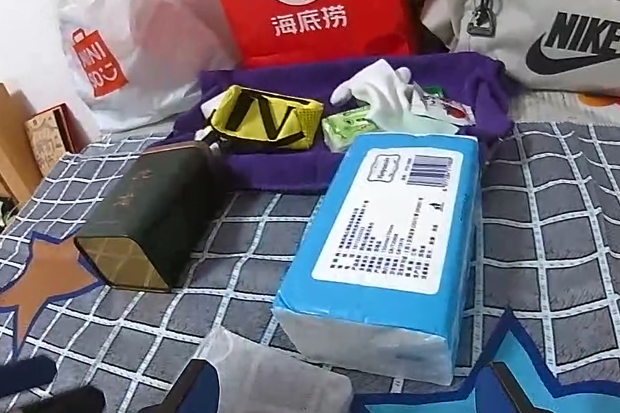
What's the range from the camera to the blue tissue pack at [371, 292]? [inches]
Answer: Its depth is about 7.9 inches.
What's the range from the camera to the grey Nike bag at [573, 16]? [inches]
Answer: Its depth is about 13.5 inches.
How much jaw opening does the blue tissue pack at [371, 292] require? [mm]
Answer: I'd estimate 91 millimeters.
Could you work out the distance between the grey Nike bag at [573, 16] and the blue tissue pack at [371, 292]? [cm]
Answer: Somewhere around 37.7 centimeters.
